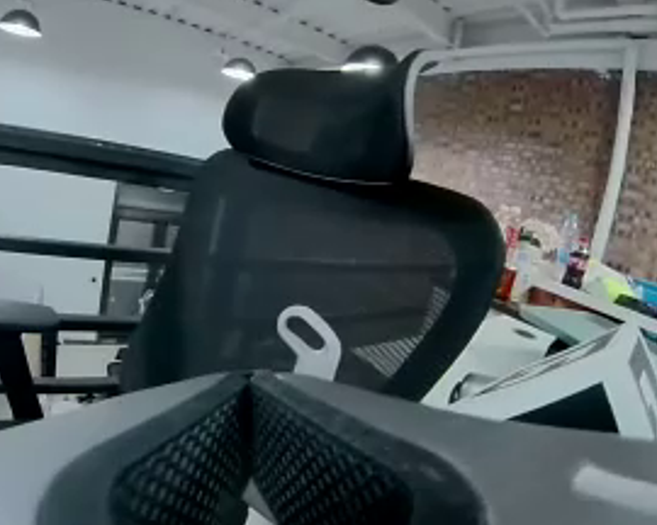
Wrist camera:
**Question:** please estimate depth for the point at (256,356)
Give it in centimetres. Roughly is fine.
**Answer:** 41 cm.

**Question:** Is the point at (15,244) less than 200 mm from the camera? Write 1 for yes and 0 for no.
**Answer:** 0

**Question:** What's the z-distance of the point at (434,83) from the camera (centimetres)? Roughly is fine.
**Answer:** 392 cm.

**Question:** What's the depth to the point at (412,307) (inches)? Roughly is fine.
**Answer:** 12 in.

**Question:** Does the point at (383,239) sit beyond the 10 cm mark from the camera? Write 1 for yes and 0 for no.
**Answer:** 1

